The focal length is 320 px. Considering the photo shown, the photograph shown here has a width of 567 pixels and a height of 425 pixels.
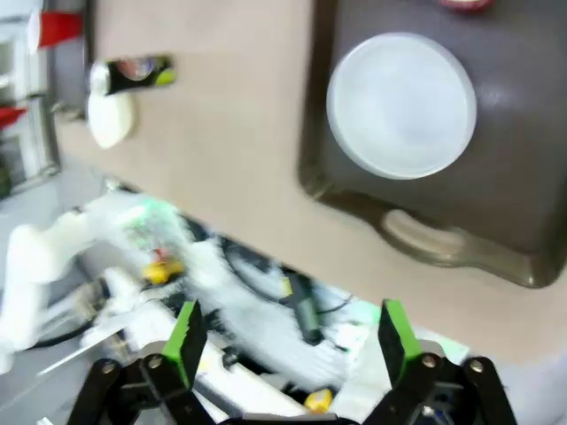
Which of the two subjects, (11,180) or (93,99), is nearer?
(93,99)

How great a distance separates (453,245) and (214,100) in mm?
333

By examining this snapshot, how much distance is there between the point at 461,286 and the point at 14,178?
475.2cm

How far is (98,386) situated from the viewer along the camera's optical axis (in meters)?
0.078

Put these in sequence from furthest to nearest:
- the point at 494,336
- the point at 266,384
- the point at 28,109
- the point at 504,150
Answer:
the point at 28,109, the point at 266,384, the point at 494,336, the point at 504,150

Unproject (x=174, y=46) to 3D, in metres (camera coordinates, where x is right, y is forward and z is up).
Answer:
(-0.162, 0.391, 0.246)

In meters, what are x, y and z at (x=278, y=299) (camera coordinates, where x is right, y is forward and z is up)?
(-0.021, 0.716, -0.182)

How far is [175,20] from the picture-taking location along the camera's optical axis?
0.369 m

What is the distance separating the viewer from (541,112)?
0.202 metres

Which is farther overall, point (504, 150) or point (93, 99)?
point (93, 99)

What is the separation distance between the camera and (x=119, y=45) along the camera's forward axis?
0.454 meters

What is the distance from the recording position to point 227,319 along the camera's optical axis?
886mm

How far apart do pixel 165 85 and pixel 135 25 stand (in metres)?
0.130

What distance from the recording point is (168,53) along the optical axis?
402 mm

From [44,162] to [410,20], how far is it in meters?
4.727

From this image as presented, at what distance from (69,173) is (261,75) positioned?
3885mm

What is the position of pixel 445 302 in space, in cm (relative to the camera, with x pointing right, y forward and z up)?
(17.9, 32.9, -9.4)

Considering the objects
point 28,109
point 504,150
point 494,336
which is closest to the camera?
point 504,150

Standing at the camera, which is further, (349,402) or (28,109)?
(28,109)

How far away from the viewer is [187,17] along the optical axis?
0.357 metres

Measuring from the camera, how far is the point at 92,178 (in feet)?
9.307

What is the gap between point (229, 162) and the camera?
0.425 m

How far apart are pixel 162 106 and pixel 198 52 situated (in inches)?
4.75
